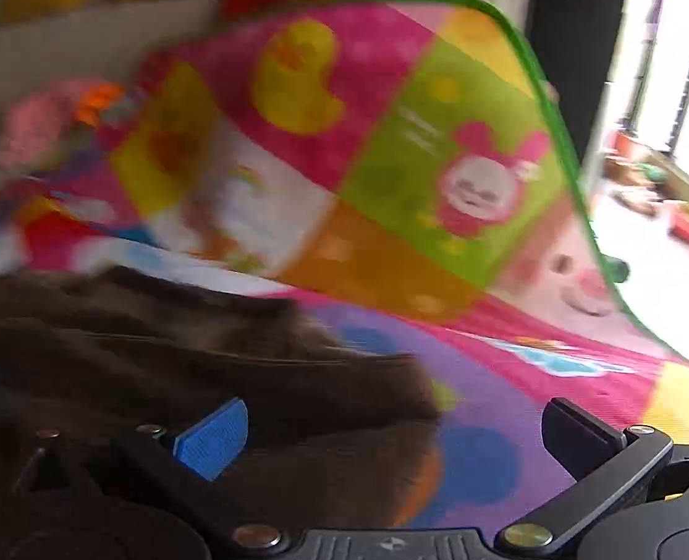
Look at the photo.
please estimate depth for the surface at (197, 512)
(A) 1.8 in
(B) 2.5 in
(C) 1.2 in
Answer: (B) 2.5 in
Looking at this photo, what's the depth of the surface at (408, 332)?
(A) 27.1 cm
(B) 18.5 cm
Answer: (A) 27.1 cm
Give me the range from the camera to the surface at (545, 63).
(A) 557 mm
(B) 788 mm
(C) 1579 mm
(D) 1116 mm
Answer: (B) 788 mm
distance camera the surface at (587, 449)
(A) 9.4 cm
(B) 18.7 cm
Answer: (A) 9.4 cm
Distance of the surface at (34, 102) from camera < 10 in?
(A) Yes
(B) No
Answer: (B) No
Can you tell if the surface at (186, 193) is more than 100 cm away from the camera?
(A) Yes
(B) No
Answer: (B) No
